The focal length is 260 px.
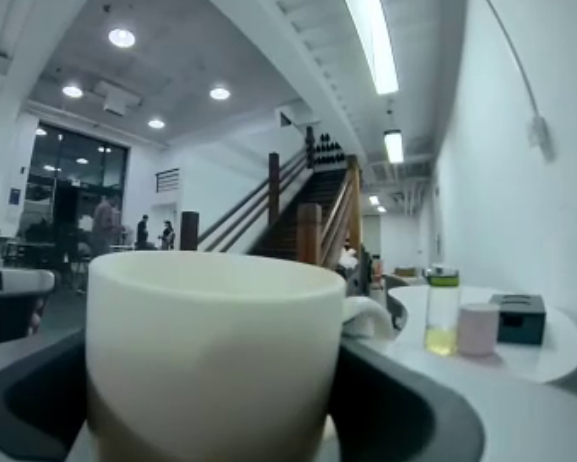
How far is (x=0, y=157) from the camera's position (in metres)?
1.434

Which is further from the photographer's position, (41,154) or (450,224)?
(41,154)

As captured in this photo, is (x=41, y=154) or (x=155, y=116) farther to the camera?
(x=155, y=116)

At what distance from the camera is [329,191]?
5363mm

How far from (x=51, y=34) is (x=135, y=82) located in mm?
5734

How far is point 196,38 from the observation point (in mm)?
4353

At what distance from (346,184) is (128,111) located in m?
6.972

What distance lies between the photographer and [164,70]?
5.234m

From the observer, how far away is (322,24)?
1.674m

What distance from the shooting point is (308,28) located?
1706 mm

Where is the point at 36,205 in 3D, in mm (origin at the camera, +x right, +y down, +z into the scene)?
(-6791, -592, 4818)

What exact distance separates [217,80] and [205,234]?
5.113 meters

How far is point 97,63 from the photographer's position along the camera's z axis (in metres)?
4.373

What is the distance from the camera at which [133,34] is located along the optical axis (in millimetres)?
3830

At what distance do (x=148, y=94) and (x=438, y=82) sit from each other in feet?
23.300

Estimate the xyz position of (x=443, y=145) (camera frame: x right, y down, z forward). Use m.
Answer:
(1.906, -0.963, 2.970)

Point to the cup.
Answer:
(208, 386)
